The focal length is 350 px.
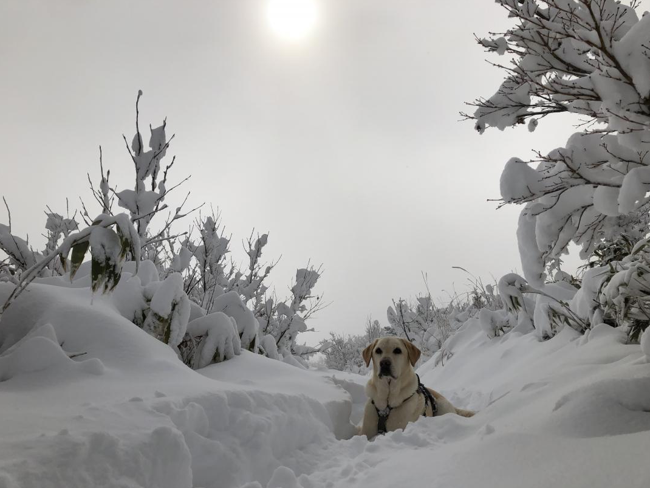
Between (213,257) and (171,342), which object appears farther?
(213,257)

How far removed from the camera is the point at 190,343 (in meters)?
3.53

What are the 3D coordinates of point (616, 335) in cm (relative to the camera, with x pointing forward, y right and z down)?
(276, 232, 73)

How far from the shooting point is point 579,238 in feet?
7.32

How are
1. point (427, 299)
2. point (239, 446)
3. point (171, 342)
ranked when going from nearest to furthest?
point (239, 446)
point (171, 342)
point (427, 299)

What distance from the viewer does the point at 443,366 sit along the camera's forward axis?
6.90m

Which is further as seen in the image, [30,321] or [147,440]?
[30,321]

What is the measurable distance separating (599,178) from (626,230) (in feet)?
3.28

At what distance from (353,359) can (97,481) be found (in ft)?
49.7

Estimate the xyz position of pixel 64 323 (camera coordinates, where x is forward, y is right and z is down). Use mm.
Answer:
(2247, -1688, 515)

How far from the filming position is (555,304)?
4.31 metres

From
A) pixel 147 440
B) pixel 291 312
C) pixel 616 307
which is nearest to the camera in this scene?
pixel 147 440

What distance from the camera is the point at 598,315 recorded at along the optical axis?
3.17 meters

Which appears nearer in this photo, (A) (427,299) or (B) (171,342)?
(B) (171,342)

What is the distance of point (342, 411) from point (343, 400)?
0.46 feet

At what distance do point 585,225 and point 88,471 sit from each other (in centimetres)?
275

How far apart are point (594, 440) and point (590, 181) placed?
133cm

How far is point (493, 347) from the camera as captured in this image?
5724mm

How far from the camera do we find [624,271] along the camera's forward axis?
6.81 feet

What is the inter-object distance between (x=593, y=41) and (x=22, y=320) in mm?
3546

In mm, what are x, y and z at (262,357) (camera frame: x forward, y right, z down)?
(3999, -720, 1304)

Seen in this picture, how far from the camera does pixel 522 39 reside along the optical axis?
178cm

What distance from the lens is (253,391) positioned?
2.20 meters
